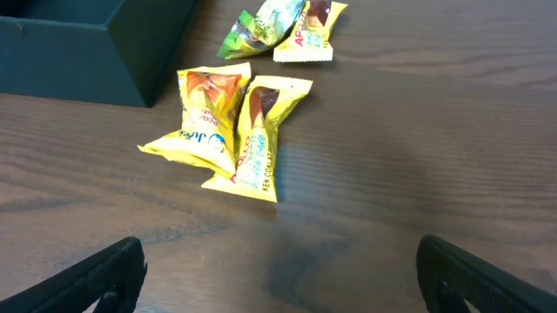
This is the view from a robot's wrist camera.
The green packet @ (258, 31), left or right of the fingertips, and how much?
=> left: 18 mm
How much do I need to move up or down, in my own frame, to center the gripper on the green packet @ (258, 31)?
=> up: 67 mm
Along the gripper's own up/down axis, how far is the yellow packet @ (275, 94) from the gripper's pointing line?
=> up: 23 mm
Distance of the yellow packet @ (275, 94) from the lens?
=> approx. 220 mm
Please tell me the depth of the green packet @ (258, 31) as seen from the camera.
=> approx. 258 mm
